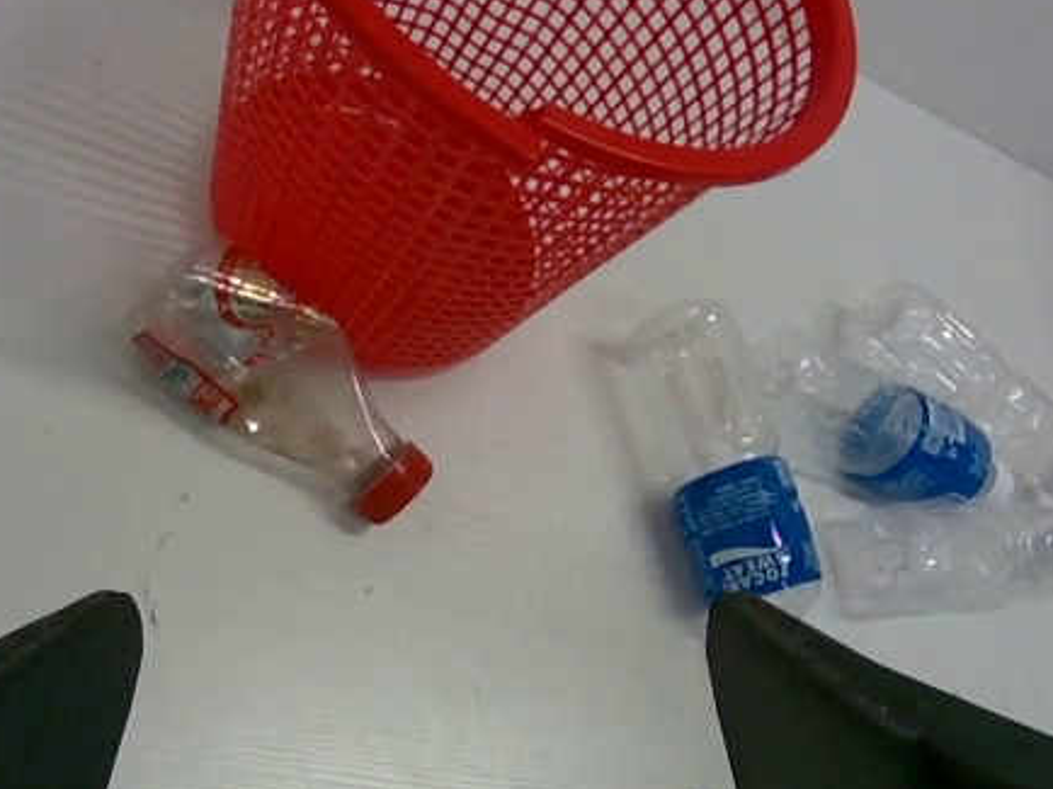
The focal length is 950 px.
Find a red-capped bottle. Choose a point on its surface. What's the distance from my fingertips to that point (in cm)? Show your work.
Where the fingertips would meet: pixel (420, 610), depth ≈ 14.9 cm
Red-capped bottle: pixel (282, 382), depth ≈ 40.6 cm
Ahead = object depth − fingertip depth = 40.6 − 14.9 = 25.7 cm
Right of the fingertips ≈ -6.9 cm
Down from the fingertips ≈ -6.9 cm
Total distance = √(ahead² + right² + down²) = √(25.7² + (-6.9)² + (-6.9)²) = 27.5 cm
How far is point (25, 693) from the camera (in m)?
0.112
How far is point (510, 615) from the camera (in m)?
0.455
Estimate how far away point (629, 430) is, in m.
0.526
